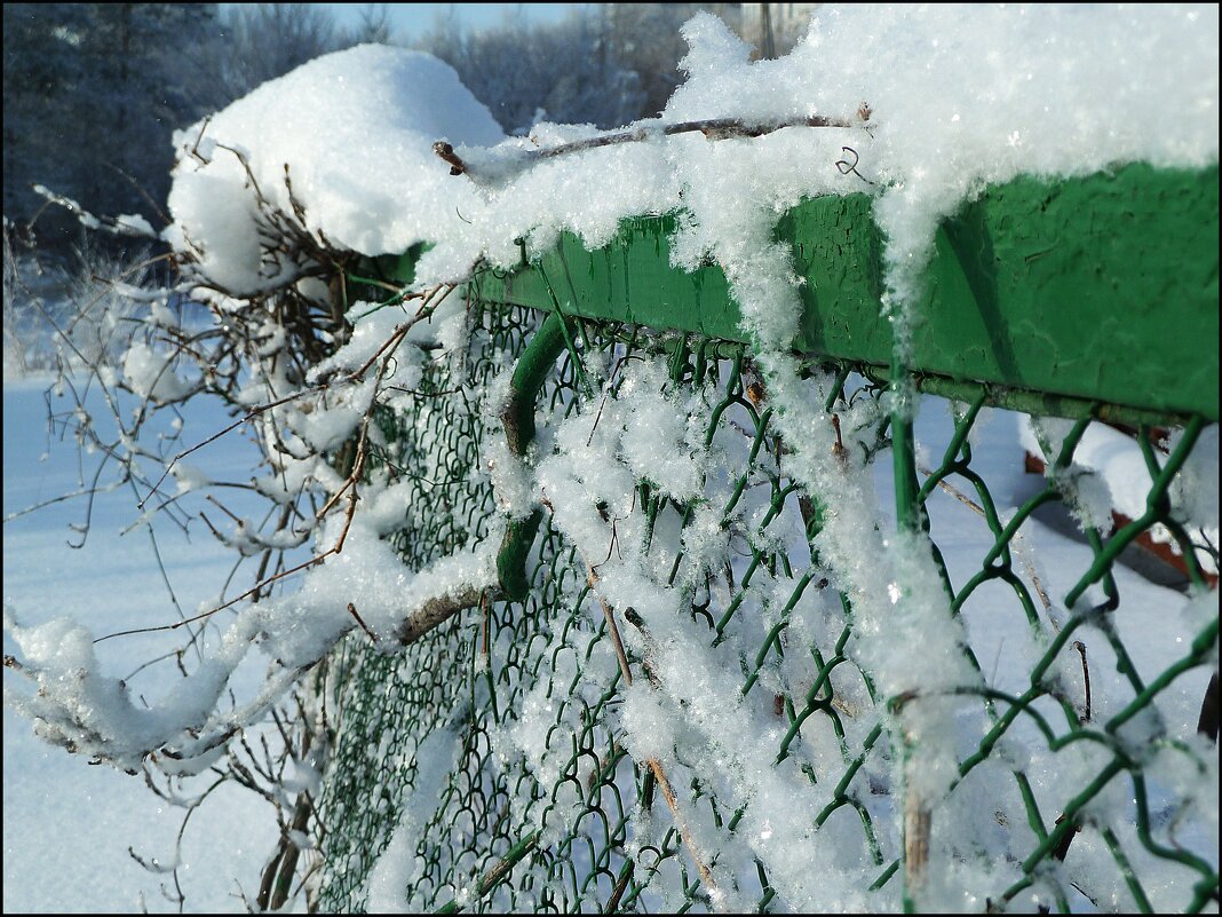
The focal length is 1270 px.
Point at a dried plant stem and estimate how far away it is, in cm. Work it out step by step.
Location: (657, 131)
Edge pixels: (441, 157), (869, 112)
Apparent span = sqrt((869 - 441)**2 + (157 - 112)**2) = 430 px
Actual span ~ 19.3 cm
Depth = focal length * actual span / apparent span = 1270 * 19.3 / 430 = 57.0 cm
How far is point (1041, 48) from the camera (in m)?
0.441
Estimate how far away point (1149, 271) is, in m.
0.420
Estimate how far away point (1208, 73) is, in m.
0.400
